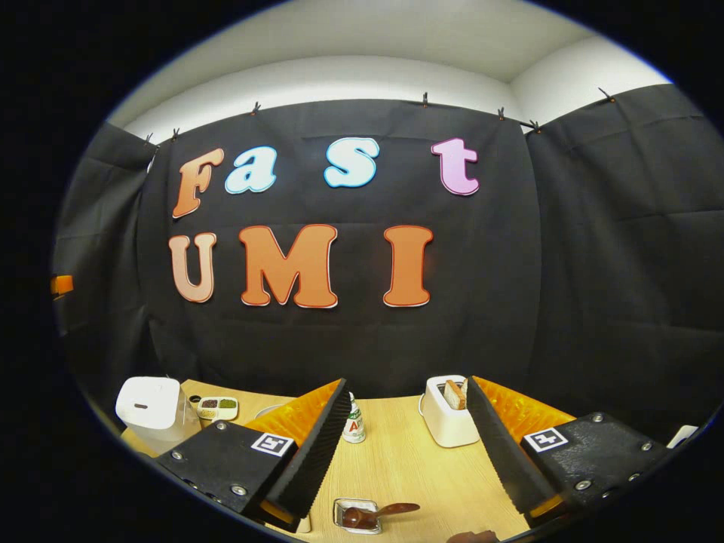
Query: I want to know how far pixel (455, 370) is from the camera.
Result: 819 mm
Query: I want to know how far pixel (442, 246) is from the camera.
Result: 800 mm
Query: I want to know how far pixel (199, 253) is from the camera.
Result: 780 mm
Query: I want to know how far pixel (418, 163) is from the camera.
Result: 790 mm
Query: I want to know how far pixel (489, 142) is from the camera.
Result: 805 mm
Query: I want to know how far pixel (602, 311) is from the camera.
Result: 524 mm
